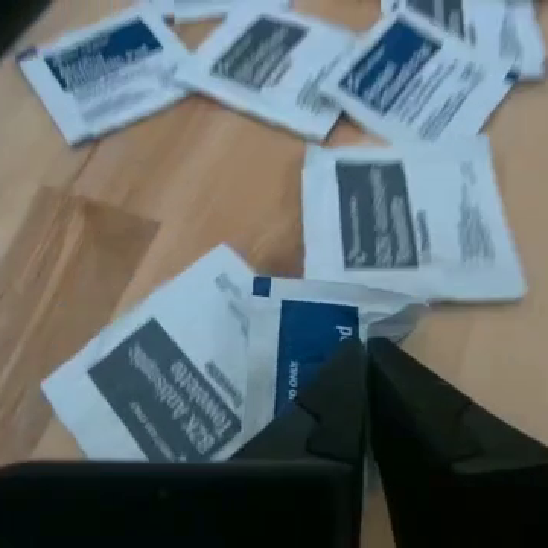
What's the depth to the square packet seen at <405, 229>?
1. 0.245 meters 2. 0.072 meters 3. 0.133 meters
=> 3
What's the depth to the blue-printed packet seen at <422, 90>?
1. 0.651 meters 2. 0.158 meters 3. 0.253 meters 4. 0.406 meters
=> 2
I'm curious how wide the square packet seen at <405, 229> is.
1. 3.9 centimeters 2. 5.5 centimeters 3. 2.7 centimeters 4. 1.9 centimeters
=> 2
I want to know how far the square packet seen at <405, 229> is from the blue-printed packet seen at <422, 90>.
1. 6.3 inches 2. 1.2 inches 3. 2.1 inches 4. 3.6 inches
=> 3
